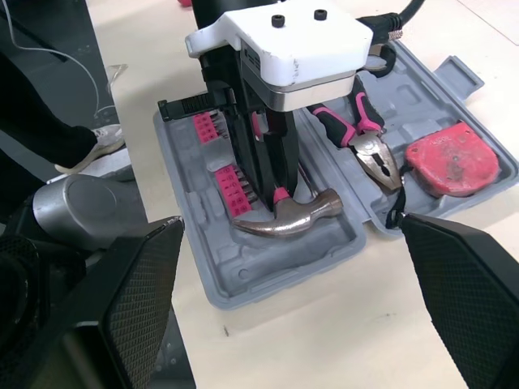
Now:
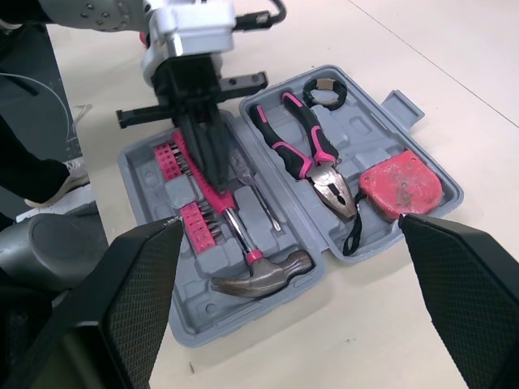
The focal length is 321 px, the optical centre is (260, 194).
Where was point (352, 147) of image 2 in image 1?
[399, 117]
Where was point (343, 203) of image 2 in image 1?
[387, 174]
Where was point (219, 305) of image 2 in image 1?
[252, 272]
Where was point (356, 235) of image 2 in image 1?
[399, 208]
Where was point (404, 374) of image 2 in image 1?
[445, 353]
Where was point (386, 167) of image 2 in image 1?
[436, 139]
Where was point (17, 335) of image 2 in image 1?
[55, 288]
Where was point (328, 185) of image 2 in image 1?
[372, 155]
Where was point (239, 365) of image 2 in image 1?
[273, 331]
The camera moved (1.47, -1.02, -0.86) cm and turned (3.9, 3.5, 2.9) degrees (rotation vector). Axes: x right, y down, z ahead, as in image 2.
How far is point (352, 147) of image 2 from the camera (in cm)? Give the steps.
Same point in image 1: (399, 117)
Lens distortion: small
With the camera's turn undone = (399, 117) rotated by (-3.9, -3.5, -2.9) degrees = (371, 135)
Shift in x = 371 - 352 = 19 px
Pixels from centre = 371 - 260 = 111 px
Depth = (focal length × move right - pixels from centre × move ahead) / shift = (321 × 1.47 - 111 × (-0.86)) / 19 = (471.87 - (-95.46)) / 19 = 567.33 / 19 = 29.9 cm
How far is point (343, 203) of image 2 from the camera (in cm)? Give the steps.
Same point in image 1: (387, 174)
Lens distortion: small
With the camera's turn undone = (387, 174) rotated by (-3.9, -3.5, -2.9) degrees = (364, 190)
Shift in x = 364 - 343 = 21 px
Pixels from centre = 364 - 260 = 104 px
Depth = (focal length × move right - pixels from centre × move ahead) / shift = (321 × 1.47 - 104 × (-0.86)) / 21 = (471.87 - (-89.44)) / 21 = 561.31 / 21 = 26.7 cm
